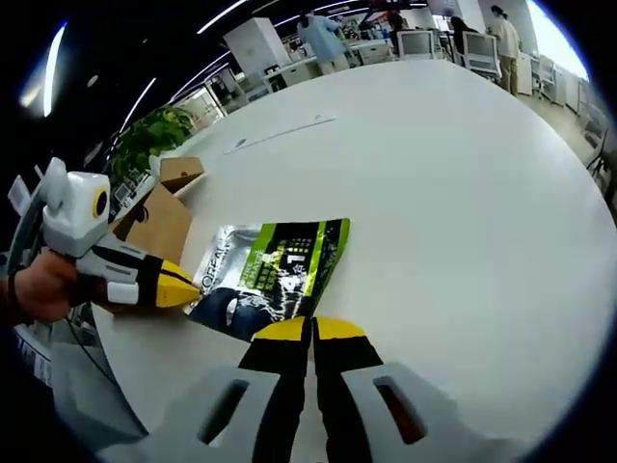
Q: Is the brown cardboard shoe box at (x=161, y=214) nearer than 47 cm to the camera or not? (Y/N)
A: Y.
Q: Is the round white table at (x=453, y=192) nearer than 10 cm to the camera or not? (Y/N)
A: N.
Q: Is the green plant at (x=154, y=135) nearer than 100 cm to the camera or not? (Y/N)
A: Y.
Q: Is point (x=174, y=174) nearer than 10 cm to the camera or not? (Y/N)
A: N.
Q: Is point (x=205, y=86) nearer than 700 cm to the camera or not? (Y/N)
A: Y.
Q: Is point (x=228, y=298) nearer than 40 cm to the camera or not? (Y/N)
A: Y.
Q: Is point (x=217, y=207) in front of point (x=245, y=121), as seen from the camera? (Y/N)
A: Y.
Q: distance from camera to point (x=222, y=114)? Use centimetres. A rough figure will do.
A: 445
